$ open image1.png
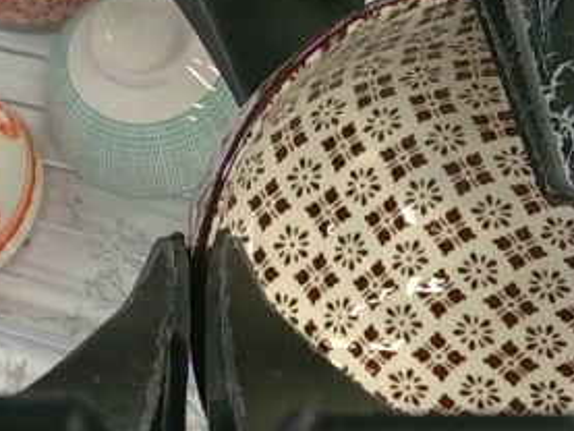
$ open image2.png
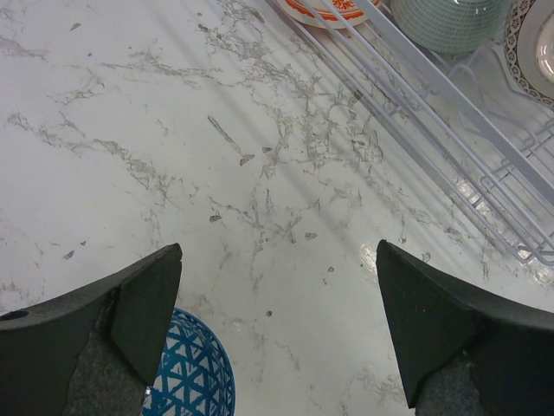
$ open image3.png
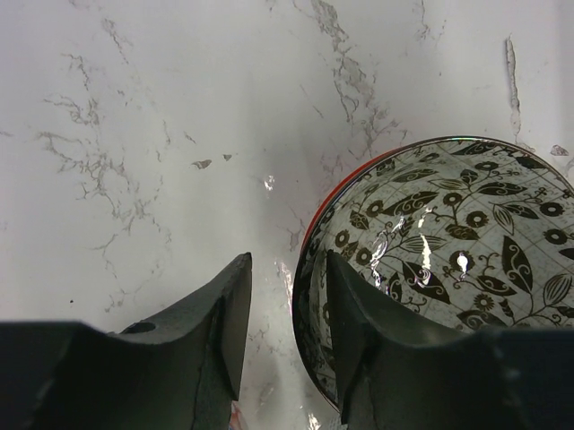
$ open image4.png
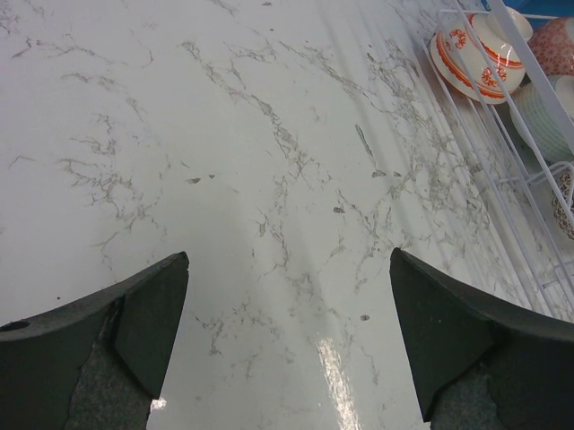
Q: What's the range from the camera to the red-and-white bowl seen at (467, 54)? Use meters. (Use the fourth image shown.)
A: ~0.365 metres
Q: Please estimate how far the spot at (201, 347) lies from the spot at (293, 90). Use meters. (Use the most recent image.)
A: ~0.251 metres
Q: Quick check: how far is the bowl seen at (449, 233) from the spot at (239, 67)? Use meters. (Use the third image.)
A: ~0.138 metres
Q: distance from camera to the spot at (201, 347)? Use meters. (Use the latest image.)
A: ~0.244 metres
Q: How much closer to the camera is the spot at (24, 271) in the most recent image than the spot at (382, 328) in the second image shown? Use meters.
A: 0.052 metres
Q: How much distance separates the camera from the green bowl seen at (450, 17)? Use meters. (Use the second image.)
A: ~0.298 metres
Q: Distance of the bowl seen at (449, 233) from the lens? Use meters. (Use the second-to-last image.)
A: ~0.168 metres
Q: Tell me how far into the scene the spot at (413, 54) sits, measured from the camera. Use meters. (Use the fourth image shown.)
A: ~0.425 metres
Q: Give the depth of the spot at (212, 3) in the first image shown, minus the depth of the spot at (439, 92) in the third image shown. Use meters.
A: 0.035 metres
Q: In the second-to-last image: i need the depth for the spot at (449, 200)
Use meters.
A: ~0.160 metres
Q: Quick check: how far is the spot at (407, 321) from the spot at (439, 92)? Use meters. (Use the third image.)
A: ~0.149 metres
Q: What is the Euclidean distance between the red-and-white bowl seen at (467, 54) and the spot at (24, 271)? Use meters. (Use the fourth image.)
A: ~0.437 metres
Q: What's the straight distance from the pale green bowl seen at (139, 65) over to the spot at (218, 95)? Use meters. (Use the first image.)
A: ~0.039 metres
